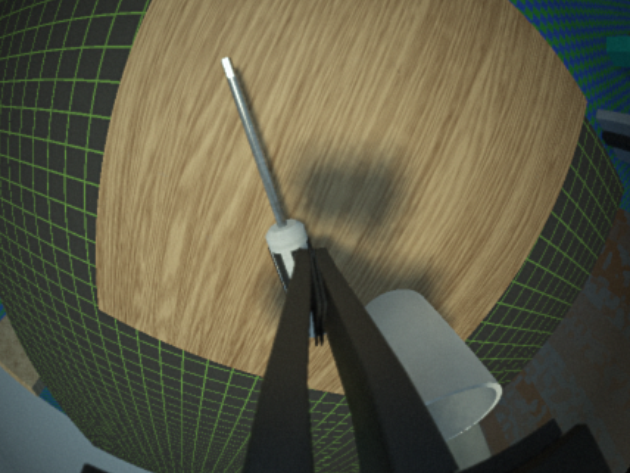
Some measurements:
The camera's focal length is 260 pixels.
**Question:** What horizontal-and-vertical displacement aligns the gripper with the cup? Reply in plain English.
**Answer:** About 0.054 m to the right and 0.027 m down.

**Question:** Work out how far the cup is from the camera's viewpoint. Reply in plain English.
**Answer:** Depth: 0.089 m.

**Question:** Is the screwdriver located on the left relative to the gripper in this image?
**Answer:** yes

